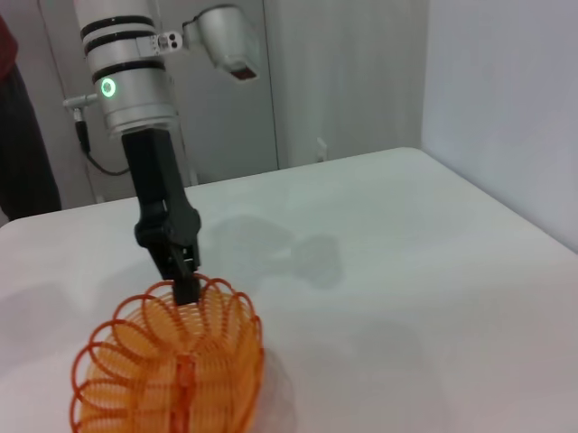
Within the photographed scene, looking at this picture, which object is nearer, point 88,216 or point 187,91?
point 88,216

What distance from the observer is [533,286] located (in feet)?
1.808

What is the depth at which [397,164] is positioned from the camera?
820 mm

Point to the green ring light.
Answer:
(109, 87)

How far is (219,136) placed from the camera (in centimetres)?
208.4

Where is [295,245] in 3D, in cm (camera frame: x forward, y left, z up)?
(63.1, -0.1, -3.2)

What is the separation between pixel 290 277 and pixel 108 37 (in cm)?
29.6

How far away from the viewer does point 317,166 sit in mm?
823

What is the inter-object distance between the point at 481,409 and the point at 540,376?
0.065m

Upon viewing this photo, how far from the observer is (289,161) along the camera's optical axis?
2.108 meters

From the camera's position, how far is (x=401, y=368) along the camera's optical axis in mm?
460

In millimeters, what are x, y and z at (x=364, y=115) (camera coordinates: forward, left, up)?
(1370, -173, 256)

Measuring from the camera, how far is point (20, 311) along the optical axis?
1.781ft

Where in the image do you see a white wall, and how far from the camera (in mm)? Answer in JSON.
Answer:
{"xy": [506, 108], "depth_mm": 664}

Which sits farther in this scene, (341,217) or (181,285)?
(341,217)

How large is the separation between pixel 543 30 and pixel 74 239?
0.576 metres

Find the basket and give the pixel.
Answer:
(172,365)

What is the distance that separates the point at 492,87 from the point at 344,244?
0.272 m

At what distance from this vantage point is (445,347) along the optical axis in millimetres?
480

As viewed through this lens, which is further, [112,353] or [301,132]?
[301,132]
